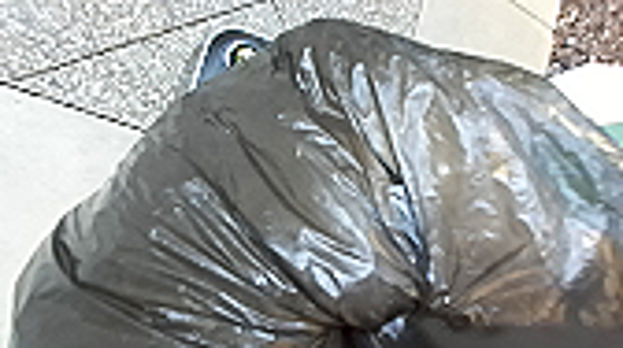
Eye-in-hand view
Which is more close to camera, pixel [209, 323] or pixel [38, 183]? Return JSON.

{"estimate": "pixel [209, 323]"}

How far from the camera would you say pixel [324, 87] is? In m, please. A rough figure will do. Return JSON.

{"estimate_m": 0.13}

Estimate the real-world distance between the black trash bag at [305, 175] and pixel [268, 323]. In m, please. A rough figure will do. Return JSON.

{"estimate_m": 0.05}

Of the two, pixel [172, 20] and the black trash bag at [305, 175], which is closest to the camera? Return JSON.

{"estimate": "black trash bag at [305, 175]"}

